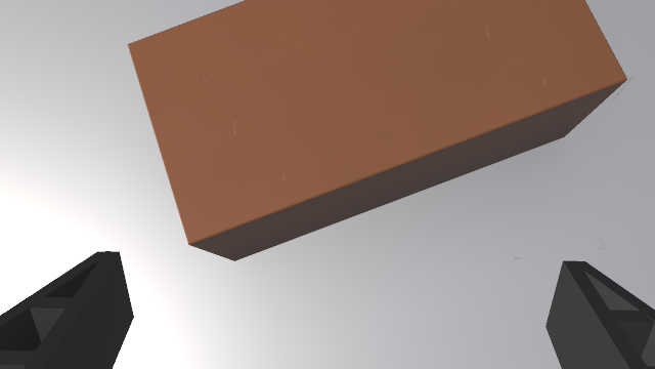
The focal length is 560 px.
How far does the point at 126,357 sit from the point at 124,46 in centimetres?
12.0

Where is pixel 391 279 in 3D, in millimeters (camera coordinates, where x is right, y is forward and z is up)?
(23, 199, -33)

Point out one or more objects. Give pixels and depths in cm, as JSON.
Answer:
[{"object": "block", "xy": [356, 104], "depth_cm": 15.8}]

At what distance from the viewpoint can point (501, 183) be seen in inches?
7.99

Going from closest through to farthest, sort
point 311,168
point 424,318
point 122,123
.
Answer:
point 311,168 → point 424,318 → point 122,123

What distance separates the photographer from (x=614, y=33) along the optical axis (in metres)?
0.212

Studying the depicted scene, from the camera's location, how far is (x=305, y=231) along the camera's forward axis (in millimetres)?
197

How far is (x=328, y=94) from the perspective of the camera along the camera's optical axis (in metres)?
0.159

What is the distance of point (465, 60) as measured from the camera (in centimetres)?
15.8

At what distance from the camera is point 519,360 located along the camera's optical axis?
0.622 ft

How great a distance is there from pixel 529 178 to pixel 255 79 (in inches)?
4.16

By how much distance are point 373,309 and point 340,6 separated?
0.333 ft

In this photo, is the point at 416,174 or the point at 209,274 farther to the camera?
the point at 209,274

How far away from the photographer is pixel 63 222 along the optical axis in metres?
0.213

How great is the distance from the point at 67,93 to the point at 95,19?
33 millimetres

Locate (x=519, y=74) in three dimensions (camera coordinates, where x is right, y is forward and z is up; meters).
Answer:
(0.053, 0.156, 0.030)

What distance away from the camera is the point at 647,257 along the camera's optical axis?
19.3 cm

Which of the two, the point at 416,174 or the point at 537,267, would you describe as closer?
the point at 416,174
